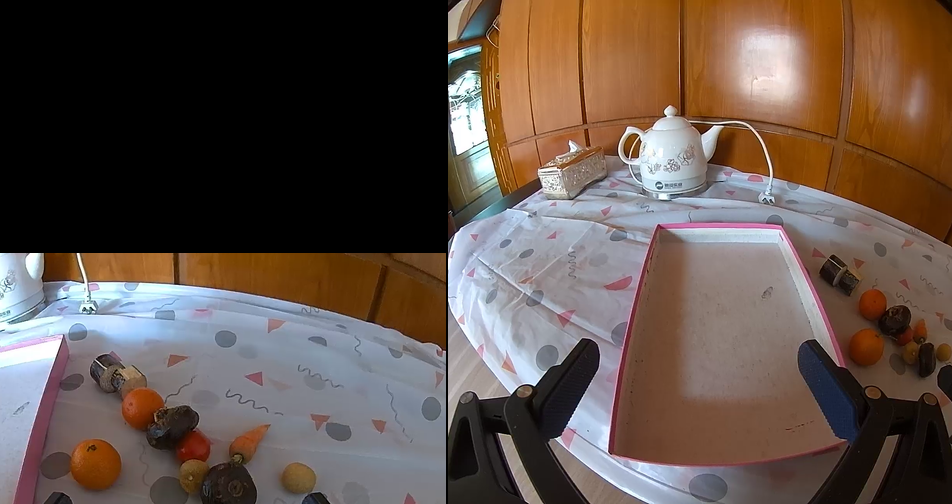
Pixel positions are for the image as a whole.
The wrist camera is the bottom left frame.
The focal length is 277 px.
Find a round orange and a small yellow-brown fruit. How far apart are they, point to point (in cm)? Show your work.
Round orange: at (96, 464), depth ≈ 19.8 cm
Small yellow-brown fruit: at (193, 476), depth ≈ 20.6 cm
Offset in the image plane ≈ 7.4 cm
Depth offset = 20.6 - 19.8 = 0.8 cm
Distance = √(offset in the image plane² + depth offset²) = √(7.4² + 0.8²) = 7.4 cm
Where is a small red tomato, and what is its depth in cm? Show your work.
Position in the image: (193, 446)
Opposite edges: (176, 447), (210, 445)
Apparent size = √((210 - 176)² + (447 - 445)²) = 34 px
True size ≈ 2.9 cm
Distance = focal length · true size / apparent size = 277 · 2.9 / 34 = 23.6 cm
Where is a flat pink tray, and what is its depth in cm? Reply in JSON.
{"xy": [44, 421], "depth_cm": 24.8}
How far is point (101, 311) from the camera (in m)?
0.47
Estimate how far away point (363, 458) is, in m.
0.24
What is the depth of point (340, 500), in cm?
20.8
